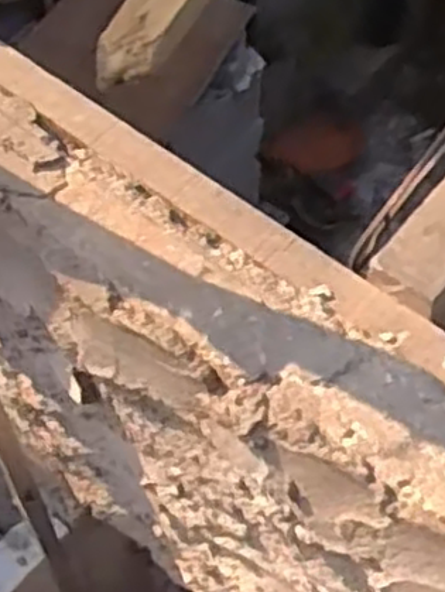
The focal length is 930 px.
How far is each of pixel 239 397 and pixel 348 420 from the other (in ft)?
0.250

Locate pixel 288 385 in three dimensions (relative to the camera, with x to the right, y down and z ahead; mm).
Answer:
(44, 59, 635)

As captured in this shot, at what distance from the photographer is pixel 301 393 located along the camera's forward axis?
629mm

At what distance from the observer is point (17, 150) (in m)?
0.736

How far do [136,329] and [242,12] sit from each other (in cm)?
183.3

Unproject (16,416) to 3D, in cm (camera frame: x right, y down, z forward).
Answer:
(-27.8, 16.0, 125.1)

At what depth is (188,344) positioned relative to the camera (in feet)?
2.151

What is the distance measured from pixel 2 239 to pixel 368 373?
30.4cm

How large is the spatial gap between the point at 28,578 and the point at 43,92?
0.990 m

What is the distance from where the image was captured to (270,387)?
0.640m

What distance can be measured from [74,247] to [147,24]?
0.314 m

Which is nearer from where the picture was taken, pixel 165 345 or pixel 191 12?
pixel 165 345

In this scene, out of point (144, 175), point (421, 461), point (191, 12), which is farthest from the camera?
point (191, 12)

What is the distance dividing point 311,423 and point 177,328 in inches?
4.52

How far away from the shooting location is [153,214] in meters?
0.715

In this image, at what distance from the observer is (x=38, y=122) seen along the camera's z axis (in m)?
0.760

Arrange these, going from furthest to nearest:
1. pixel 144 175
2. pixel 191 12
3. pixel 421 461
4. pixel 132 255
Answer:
1. pixel 191 12
2. pixel 144 175
3. pixel 132 255
4. pixel 421 461

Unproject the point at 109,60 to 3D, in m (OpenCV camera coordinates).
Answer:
(-0.113, -0.235, 0.906)

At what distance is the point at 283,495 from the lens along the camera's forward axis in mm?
680

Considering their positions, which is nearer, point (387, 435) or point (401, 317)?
point (387, 435)

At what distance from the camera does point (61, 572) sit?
1.568 metres

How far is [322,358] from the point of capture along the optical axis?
0.645 meters
